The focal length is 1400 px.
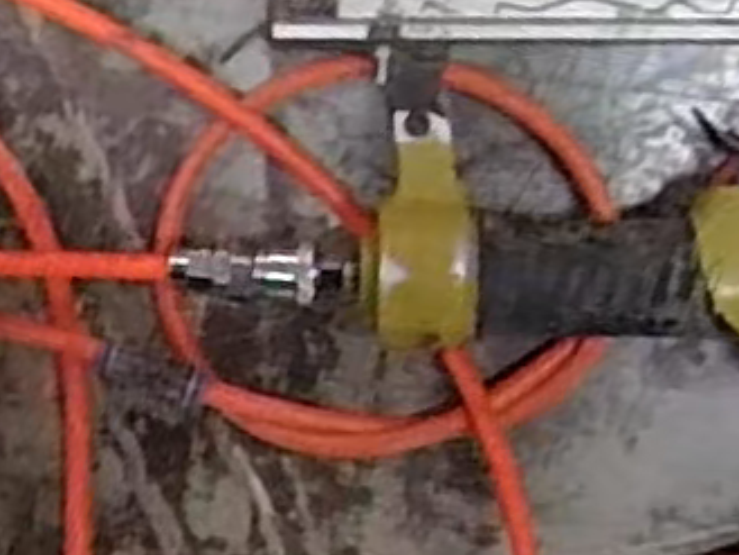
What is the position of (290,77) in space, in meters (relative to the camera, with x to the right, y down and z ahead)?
(-0.028, -0.070, 0.490)

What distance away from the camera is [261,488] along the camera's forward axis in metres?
0.519

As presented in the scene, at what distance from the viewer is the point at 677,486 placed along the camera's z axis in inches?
20.41

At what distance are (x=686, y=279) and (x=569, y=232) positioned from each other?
0.041 meters

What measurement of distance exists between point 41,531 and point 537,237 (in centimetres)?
21.4

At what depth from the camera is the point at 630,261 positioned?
45.2cm

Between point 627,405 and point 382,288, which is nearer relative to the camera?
point 382,288

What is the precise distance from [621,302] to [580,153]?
0.214 feet

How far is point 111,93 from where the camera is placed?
0.503 meters

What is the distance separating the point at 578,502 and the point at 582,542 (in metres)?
0.015

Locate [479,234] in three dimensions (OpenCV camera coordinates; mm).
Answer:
(36, -14, 462)

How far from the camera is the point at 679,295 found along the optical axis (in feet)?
1.485

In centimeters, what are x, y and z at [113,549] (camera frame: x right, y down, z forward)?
(-9.6, 10.2, 52.7)

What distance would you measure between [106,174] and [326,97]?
84 mm

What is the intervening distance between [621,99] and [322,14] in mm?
114

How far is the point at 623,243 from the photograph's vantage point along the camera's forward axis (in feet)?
1.496

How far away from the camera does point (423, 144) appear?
46.3 centimetres

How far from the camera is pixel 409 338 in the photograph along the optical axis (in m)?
0.453

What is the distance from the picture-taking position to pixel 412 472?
519mm

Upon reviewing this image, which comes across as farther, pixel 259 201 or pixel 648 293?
pixel 259 201
